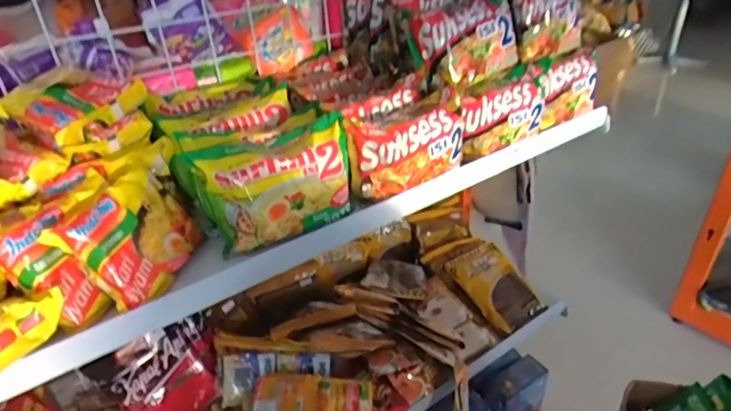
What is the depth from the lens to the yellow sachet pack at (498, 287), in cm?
96.3
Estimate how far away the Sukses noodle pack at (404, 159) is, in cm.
57.3
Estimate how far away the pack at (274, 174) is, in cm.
52.2
